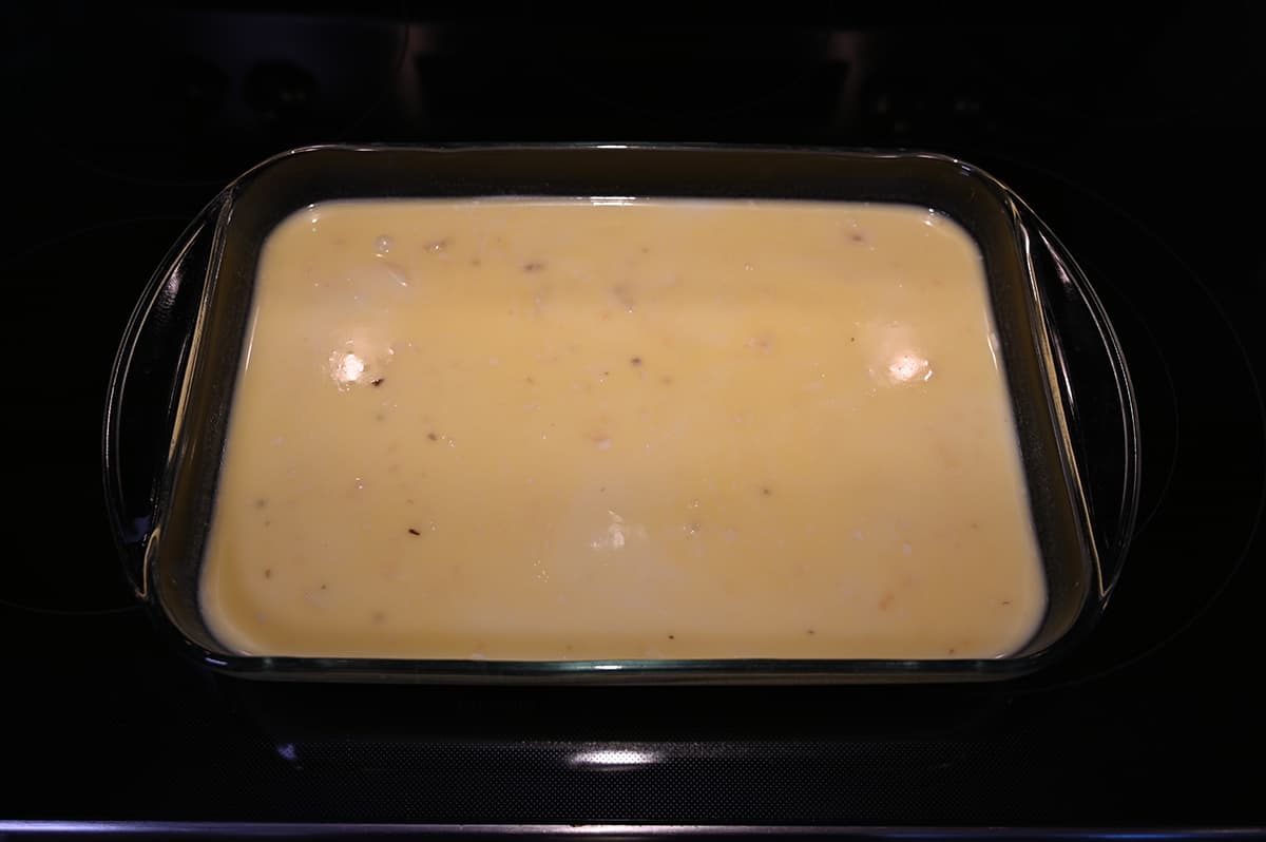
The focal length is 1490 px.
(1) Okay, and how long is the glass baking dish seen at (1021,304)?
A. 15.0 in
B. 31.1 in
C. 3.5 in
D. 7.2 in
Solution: A
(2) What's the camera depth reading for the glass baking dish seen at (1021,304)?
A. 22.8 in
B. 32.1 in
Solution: A
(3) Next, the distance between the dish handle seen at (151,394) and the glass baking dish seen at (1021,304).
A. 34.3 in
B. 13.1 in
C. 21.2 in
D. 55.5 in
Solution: B
